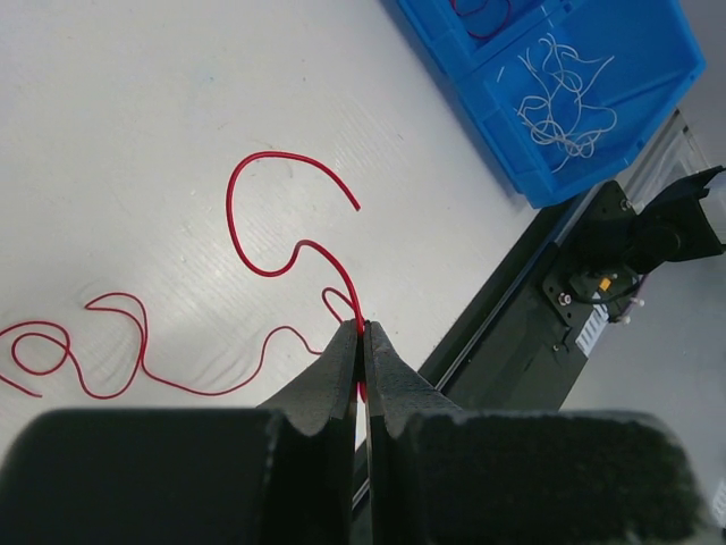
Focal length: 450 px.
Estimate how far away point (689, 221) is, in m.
0.396
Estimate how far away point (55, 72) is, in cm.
29.3
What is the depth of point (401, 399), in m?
0.082
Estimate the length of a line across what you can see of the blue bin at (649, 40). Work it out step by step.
Physical size: about 14.7 cm
Opposite edges: (543, 21), (638, 152)
Size in pixels = sqrt((638 - 543)^2 + (152 - 21)^2) = 162 px
